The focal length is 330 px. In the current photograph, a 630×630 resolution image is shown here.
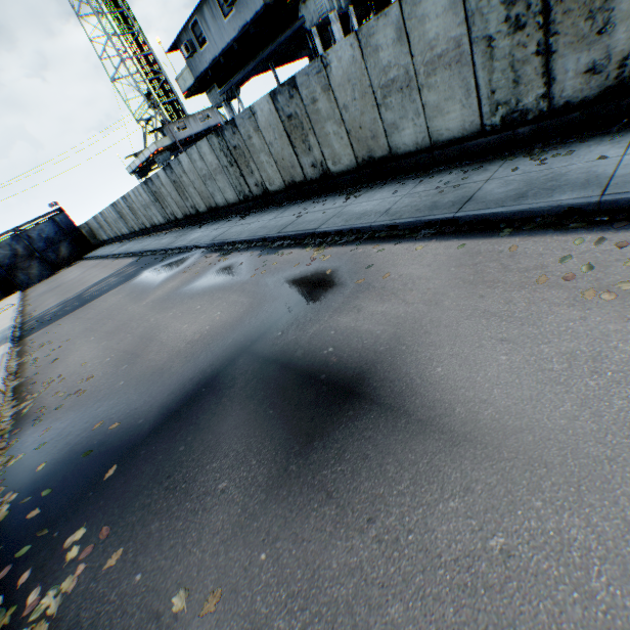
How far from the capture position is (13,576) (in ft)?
11.1

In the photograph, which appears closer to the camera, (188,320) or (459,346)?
(459,346)

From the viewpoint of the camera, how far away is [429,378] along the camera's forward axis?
3.20 metres

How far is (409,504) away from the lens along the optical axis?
234 cm

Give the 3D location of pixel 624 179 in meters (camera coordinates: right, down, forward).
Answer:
(4.07, -1.78, 4.27)

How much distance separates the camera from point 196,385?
195 inches

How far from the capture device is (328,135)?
32.4ft

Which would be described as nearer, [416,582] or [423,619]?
[423,619]

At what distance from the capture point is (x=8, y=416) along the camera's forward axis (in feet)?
23.6

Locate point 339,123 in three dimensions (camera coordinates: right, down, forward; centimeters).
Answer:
(69, -548, 939)

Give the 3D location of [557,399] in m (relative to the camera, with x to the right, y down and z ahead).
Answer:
(1.88, 0.66, 2.51)

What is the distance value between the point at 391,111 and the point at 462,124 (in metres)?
1.85

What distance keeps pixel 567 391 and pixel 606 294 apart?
4.30 feet

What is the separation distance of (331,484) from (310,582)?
0.68m

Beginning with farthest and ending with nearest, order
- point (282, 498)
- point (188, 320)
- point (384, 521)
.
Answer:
point (188, 320)
point (282, 498)
point (384, 521)

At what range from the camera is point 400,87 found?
25.3 ft

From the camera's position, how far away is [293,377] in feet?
13.5

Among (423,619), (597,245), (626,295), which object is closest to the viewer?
(423,619)

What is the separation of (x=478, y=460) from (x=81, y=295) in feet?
67.1

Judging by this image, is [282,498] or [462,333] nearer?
[282,498]

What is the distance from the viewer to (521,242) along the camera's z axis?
4.44 metres

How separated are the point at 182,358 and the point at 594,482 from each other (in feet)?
18.7

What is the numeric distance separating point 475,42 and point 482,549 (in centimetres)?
826
